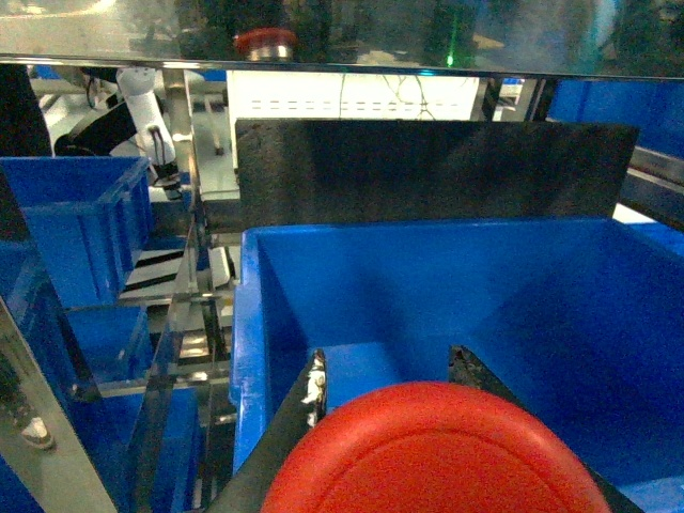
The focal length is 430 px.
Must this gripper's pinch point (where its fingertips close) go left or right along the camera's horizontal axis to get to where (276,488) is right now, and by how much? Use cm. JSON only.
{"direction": "left", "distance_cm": 1.9}

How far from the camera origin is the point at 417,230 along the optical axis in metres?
0.496

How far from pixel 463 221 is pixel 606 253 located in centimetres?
20.0

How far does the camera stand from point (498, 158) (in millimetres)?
499

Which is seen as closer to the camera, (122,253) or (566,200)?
(566,200)

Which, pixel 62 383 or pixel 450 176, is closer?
pixel 62 383

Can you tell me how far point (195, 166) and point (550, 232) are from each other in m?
0.665

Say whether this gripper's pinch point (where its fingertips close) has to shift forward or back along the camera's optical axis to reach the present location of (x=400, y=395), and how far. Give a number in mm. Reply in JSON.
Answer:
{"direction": "back", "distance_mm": 35}

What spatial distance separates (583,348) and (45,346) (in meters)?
0.592

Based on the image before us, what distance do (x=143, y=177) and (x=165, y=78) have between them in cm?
19.2

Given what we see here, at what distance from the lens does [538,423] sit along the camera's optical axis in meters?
0.070

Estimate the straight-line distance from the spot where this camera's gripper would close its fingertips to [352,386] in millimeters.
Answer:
413

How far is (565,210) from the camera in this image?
1.812ft

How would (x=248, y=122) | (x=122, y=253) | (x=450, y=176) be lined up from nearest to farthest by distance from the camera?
(x=248, y=122)
(x=450, y=176)
(x=122, y=253)

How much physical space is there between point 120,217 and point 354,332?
1.399ft

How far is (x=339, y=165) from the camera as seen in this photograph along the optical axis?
464 mm

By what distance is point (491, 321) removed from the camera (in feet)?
1.927

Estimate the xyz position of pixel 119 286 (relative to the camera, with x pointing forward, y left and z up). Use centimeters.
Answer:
(69.3, 37.6, -3.6)

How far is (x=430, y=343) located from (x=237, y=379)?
341 millimetres

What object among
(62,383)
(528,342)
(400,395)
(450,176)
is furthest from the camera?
(528,342)

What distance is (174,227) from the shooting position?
0.918 m

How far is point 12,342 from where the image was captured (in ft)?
0.590

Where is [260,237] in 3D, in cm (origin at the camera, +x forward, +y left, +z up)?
(45.9, 9.8, 2.8)

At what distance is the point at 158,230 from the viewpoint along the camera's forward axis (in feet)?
2.992

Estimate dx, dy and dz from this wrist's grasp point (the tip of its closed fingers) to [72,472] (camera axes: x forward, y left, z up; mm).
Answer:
(139, 165, -94)

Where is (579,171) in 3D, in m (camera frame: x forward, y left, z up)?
(0.532, -0.279, 0.114)

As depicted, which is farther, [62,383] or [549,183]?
[549,183]
